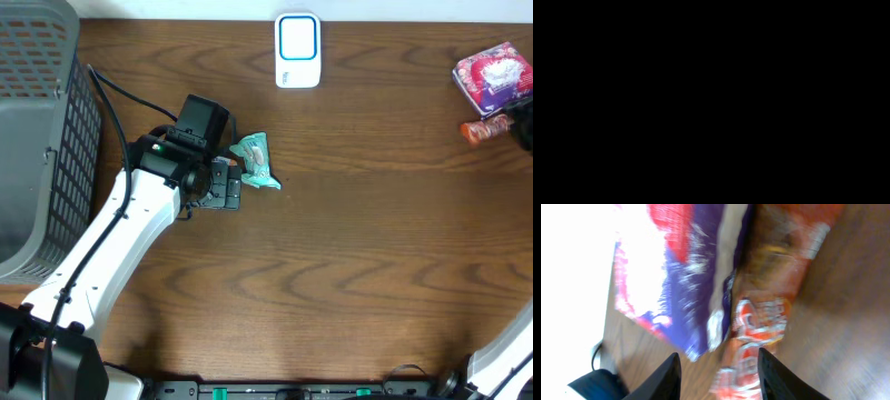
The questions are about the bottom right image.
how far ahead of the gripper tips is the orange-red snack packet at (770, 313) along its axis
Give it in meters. ~0.032 m
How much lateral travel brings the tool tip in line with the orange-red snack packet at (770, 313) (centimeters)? 3.8 cm to the right
